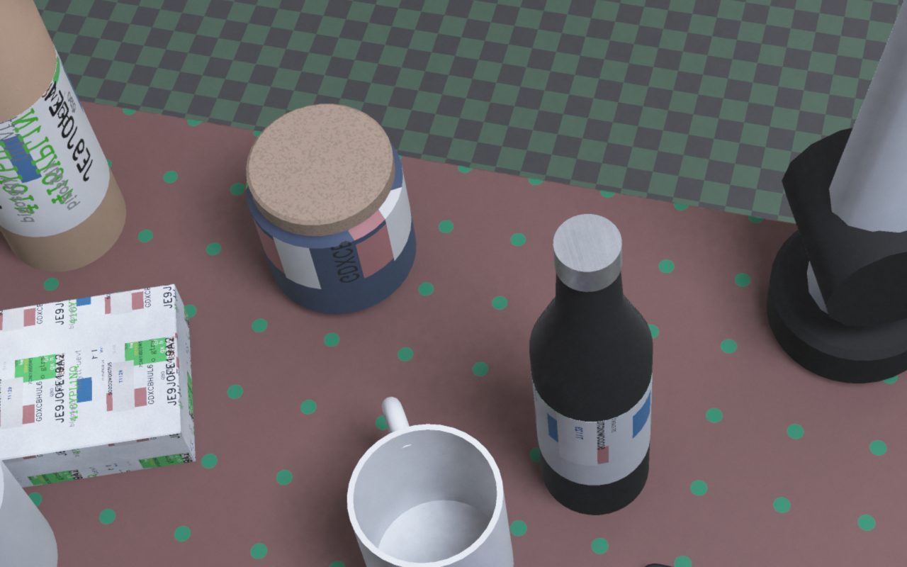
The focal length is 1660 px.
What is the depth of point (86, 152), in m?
0.963
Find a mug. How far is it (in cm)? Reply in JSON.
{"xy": [428, 499], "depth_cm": 91.4}
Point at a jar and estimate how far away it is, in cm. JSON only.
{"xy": [331, 208], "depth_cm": 90.9}
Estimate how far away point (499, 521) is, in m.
0.819
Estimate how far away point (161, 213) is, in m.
1.038
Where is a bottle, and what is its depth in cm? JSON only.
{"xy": [592, 375], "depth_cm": 78.1}
